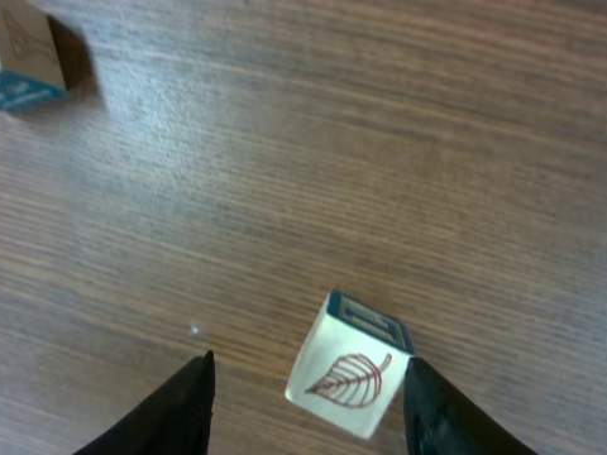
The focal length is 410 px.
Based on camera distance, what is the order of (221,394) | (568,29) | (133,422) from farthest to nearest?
(221,394) > (568,29) > (133,422)

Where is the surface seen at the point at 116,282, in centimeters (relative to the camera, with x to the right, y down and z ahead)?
(-7.4, 2.2, 16.4)

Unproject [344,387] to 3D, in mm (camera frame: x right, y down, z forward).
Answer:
(12, 48, 122)

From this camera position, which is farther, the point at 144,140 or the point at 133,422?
the point at 144,140

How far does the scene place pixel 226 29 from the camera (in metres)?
0.150

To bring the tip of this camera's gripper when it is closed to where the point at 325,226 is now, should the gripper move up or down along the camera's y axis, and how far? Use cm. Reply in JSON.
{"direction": "up", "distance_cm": 3.5}

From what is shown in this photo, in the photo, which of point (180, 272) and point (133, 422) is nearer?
point (133, 422)

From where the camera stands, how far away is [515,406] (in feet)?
0.486

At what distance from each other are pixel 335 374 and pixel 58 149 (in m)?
0.136

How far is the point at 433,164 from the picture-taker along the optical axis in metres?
0.145

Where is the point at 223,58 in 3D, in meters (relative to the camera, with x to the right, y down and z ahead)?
(-0.030, -0.062, 0.151)

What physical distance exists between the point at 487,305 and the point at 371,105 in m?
0.083

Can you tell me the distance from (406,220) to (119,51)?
0.125 meters

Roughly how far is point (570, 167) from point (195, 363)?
0.444 feet

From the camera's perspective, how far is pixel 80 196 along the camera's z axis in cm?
16.3

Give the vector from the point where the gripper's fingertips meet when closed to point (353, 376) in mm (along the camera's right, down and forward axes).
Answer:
(14, 10, 27)

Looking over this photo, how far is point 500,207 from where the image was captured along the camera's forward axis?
0.469 ft

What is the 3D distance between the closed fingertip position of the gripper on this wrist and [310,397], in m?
0.033

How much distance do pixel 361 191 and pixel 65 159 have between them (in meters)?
0.117

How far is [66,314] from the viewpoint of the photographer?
16.8 cm

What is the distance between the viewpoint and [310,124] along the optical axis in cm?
14.9

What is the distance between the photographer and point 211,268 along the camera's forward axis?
15.8 cm

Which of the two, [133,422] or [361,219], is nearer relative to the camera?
[133,422]

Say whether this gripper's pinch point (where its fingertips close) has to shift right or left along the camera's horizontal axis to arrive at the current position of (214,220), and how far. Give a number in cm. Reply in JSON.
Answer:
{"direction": "left", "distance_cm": 3.5}

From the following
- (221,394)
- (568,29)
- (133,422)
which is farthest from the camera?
(221,394)

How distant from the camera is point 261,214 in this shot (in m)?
0.154
